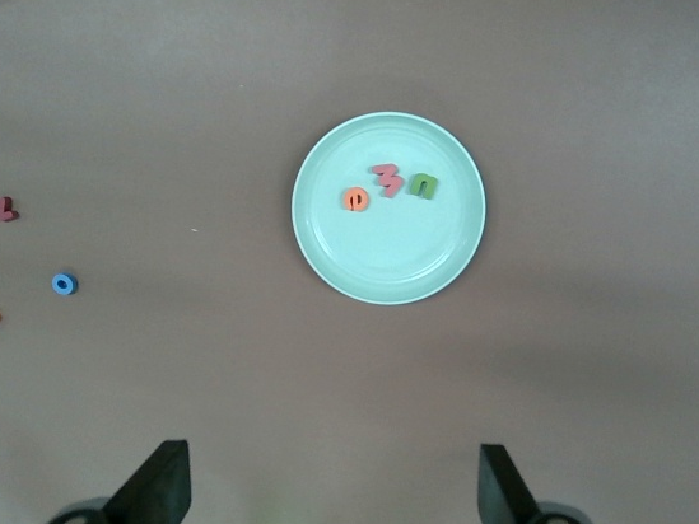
Question: the depth at the surface at (12, 57)? Use mm.
Answer: 530

Question: Which of these is closer to the viewer: the surface at (297, 99) or the surface at (71, 462)?
Answer: surface at (297, 99)

Question: depth from camera for the surface at (88, 10)
Use mm.
Answer: 509

Question: Compute the norm of the vector from the surface at (297, 99) to the surface at (88, 10). Use mm.
Answer: 226

